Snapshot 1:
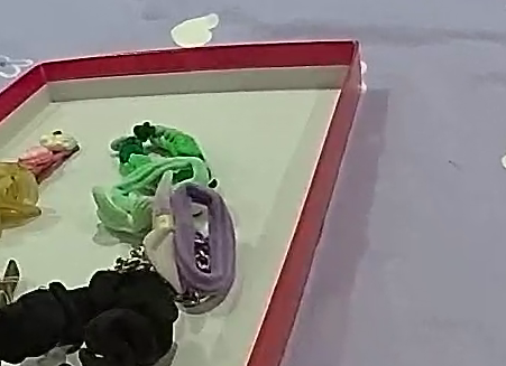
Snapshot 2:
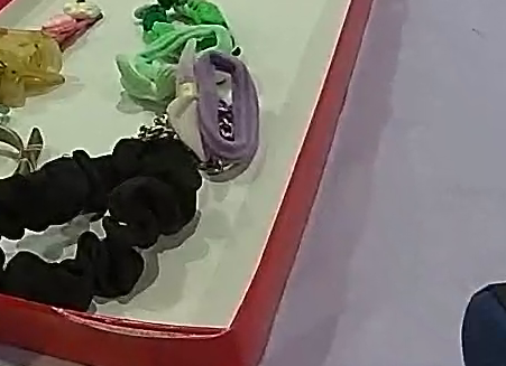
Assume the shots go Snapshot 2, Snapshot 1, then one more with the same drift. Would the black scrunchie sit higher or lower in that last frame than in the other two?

lower

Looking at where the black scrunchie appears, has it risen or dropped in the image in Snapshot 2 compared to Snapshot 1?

risen

